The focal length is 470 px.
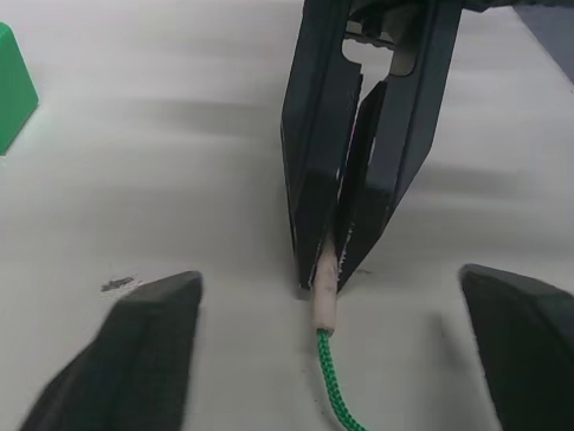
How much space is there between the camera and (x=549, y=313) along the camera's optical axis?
7.0 cm

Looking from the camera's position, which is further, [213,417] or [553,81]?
[553,81]

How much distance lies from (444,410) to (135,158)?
115 millimetres

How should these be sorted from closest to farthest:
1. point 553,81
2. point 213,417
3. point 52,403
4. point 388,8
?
point 52,403, point 213,417, point 388,8, point 553,81

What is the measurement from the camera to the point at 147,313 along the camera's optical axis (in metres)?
0.072

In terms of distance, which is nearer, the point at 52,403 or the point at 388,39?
the point at 52,403

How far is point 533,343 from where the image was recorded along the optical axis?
7.2 centimetres

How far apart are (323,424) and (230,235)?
0.178ft

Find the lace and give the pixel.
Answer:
[361, 430]

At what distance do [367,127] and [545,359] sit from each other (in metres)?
0.063

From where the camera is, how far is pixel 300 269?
0.363 ft

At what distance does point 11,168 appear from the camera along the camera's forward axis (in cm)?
14.6

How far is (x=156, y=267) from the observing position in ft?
0.392

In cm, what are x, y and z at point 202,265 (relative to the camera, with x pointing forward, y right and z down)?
(11.9, -2.1, 1.3)

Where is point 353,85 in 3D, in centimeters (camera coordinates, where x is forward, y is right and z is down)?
(10.4, 1.4, -2.8)

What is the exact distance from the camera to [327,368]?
0.099m

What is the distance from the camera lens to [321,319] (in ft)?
0.343

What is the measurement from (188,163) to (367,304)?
73 mm
